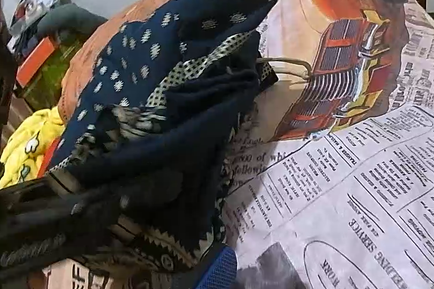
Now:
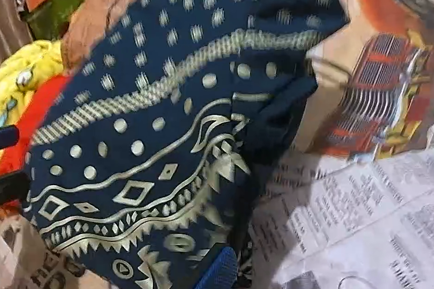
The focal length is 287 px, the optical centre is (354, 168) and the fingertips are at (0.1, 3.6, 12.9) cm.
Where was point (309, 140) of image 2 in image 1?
[273, 130]
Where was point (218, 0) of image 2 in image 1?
[152, 31]
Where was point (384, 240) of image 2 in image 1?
[342, 202]
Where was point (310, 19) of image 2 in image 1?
[233, 19]
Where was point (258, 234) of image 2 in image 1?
[233, 220]
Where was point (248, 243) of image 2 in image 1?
[220, 228]
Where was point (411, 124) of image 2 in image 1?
[373, 94]
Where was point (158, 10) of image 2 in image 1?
[119, 56]
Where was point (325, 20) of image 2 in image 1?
[248, 15]
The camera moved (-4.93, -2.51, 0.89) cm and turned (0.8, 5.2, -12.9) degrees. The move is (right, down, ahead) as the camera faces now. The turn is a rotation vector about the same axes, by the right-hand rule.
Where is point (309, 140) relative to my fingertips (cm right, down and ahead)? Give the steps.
Same point in image 1: (273, 130)
Lens distortion: small
Corrected for the turn = (273, 130) rotated by (-0.8, -5.2, 12.9) degrees = (255, 112)
Shift in x = 255 - 309 = -54 px
Pixels from centre = 255 - 354 = -99 px
Depth = (focal length * move right - pixels from centre * move ahead) / shift = (287 * (-4.93) - (-99) * 0.89) / (-54) = (-1414.91 - (-88.11)) / (-54) = -1326.8 / (-54) = 24.6 cm
Right of the camera = (x - centre x) * depth / focal length = (309 - 354) * 24.6 / 287 = -3.9 cm
Down from the camera = (y - centre y) * depth / focal length = (140 - 168) * 24.6 / 287 = -2.4 cm
From the fingertips = (right, down, depth) - fingertips = (-3.9, -2.4, 24.6) - (0.1, 3.6, 12.9) = (-4.0, -6.0, 11.7) cm
Would closing now pinch that exact spot? no
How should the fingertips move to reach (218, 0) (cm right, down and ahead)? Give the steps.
Same point in image 1: (152, 31)
Lens distortion: too large to triangulate
Depth ≈ 16.1 cm
Right of the camera ≈ -9.6 cm
Down from the camera ≈ -11.9 cm
From the fingertips = (right, down, depth) - fingertips = (-9.6, -11.9, 16.1) - (0.1, 3.6, 12.9) = (-9.7, -15.5, 3.2) cm
Would closing now pinch that exact spot? no
